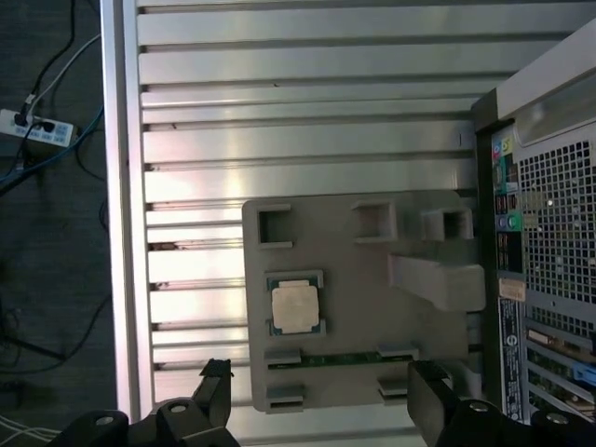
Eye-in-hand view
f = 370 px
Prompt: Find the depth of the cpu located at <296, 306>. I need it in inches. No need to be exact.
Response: Approximately 14 in.

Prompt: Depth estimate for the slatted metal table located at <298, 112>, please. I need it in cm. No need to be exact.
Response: Approximately 37 cm.

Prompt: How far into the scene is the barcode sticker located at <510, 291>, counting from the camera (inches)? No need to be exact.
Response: Approximately 13 in.

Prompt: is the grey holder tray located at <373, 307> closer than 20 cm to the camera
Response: No.

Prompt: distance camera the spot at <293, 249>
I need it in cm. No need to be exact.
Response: Approximately 36 cm.

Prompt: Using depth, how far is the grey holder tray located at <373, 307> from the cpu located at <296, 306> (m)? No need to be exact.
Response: Approximately 0.08 m.

